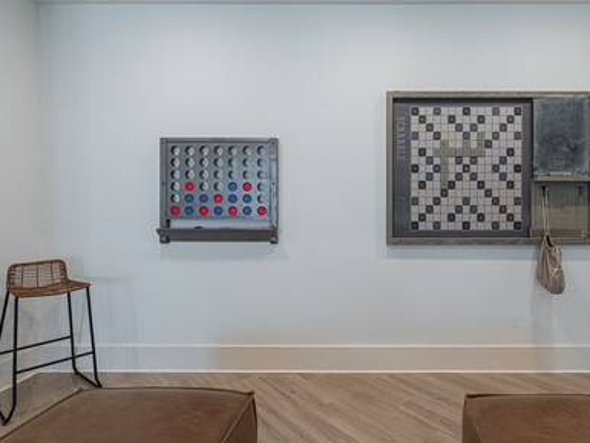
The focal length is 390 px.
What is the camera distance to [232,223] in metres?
2.59

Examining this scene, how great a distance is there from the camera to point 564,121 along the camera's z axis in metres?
2.06

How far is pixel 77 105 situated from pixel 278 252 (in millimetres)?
1572

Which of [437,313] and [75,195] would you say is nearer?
[437,313]

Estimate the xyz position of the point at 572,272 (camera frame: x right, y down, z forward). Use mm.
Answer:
(1739, 325, 2163)

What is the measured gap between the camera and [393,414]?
2014mm

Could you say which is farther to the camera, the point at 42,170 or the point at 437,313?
the point at 42,170

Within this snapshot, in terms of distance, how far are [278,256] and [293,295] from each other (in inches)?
10.3

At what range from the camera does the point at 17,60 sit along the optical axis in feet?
8.73

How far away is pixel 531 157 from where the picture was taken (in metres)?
2.14

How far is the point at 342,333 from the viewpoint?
2.51 metres

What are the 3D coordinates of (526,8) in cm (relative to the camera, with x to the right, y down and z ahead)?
(144, -134, 210)

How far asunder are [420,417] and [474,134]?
163 centimetres

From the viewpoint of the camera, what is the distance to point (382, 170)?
2374 millimetres

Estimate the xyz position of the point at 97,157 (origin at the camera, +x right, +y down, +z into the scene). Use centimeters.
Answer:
(-120, -42, 275)

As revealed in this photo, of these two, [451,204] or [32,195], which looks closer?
[451,204]

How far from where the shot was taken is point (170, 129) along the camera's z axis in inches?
104

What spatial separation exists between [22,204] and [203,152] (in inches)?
43.2

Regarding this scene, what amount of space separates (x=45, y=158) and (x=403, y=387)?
2628 mm

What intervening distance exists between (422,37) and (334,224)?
1.31 metres

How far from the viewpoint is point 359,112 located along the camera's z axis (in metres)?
2.38
